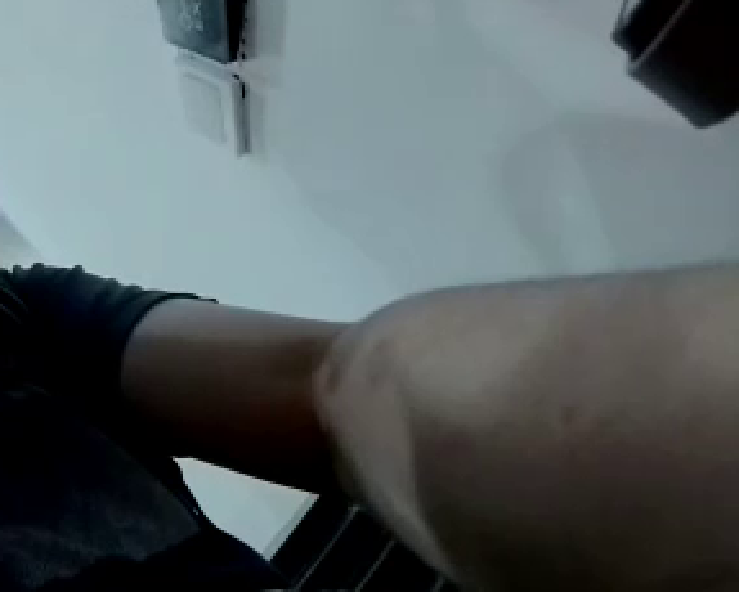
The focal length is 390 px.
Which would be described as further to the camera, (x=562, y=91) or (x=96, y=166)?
(x=96, y=166)

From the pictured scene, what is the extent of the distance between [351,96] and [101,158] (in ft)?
1.521

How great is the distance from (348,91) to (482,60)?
0.098 meters

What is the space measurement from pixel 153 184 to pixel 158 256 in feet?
0.612

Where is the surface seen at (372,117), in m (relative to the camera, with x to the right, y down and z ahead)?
(0.004, -0.128, 0.279)

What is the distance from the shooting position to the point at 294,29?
0.842 feet

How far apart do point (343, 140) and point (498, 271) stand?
0.156 metres

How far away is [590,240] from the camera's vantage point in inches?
9.88

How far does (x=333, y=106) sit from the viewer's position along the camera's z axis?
289 mm

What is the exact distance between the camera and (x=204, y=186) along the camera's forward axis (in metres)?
0.445

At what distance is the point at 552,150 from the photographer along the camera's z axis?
228 millimetres

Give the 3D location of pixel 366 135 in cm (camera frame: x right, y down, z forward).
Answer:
(0.0, -12.0, 29.2)

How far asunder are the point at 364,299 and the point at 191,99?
26.9cm

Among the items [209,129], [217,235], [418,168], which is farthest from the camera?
[217,235]

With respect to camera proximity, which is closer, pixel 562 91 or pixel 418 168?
pixel 562 91

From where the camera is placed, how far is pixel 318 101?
29.2 cm

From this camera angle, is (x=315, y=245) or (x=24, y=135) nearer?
(x=315, y=245)

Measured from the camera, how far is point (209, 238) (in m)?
0.520

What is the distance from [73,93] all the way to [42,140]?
0.787 ft

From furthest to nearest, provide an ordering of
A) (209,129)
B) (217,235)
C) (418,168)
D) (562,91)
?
(217,235), (209,129), (418,168), (562,91)

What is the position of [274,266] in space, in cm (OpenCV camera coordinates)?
(-11.8, -3.9, 48.3)

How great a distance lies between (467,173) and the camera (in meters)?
0.272

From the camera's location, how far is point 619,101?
0.189 metres
